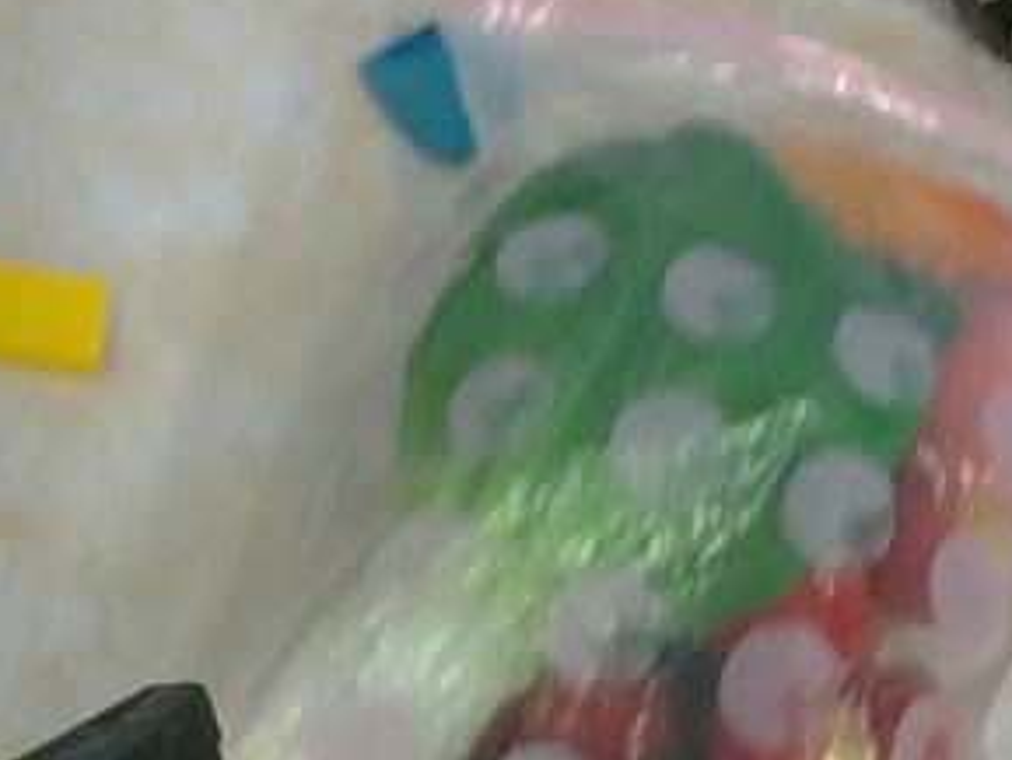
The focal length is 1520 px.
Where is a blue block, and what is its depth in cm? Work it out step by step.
Location: (407, 68)
Edge pixels: (393, 40), (455, 162)
Apparent size = √((455 - 393)² + (162 - 40)²) = 137 px
Physical size ≈ 4.3 cm
Distance = focal length · physical size / apparent size = 1520 · 4.3 / 137 = 47.7 cm
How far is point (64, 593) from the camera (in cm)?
38.4
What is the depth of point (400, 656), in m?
0.325
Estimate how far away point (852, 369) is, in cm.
33.8
